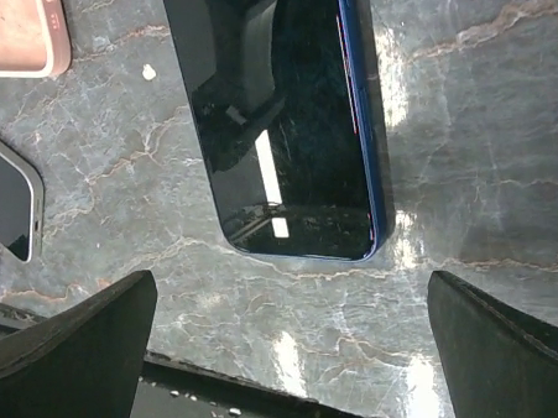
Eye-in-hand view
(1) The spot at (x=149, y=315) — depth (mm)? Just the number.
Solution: 142
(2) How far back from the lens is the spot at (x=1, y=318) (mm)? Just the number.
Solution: 379
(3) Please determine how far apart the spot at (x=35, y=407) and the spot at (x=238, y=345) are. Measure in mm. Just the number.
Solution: 157
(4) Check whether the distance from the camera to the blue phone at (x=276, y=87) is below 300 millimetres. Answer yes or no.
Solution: Yes
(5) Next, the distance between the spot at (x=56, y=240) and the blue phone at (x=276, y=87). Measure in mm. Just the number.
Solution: 194
